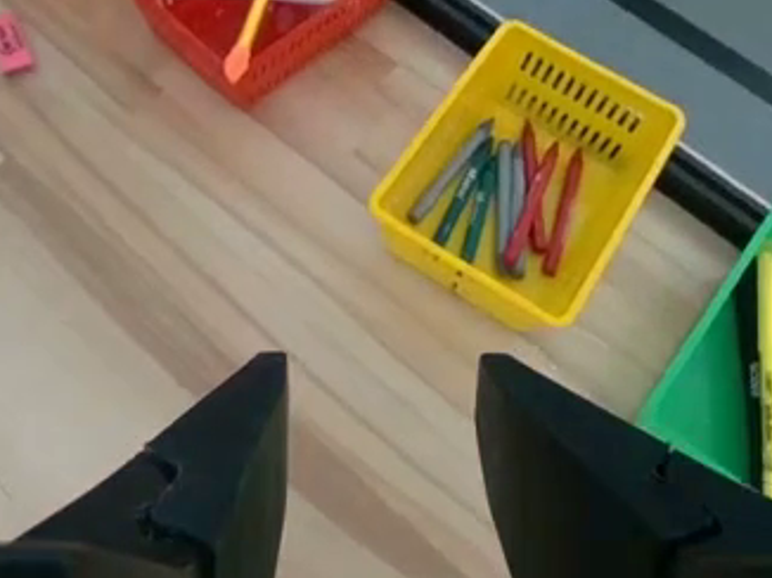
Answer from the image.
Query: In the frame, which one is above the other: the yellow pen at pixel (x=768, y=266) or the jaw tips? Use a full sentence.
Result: The yellow pen at pixel (x=768, y=266) appears above the jaw tips in the frame.
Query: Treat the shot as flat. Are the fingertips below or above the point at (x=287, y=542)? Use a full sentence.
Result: The fingertips appear above the point at (x=287, y=542) in the shot.
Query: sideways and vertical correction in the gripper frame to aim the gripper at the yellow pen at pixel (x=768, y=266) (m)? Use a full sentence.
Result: To line the gripper up with the yellow pen at pixel (x=768, y=266) in its own frame, it should move 0.228 metres to the right and 0.095 metres down.
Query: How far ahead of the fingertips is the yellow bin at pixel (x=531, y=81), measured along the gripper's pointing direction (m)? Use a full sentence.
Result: Along the gripper's pointing direction, the yellow bin at pixel (x=531, y=81) lies ahead of the fingertips by 0.363 metres.
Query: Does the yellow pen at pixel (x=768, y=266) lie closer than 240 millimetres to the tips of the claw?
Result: no
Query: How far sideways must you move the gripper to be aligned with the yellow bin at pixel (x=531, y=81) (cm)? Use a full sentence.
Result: Centering the tool tip on the yellow bin at pixel (x=531, y=81) calls for a sideways translation of 11.5 centimetres to the right.
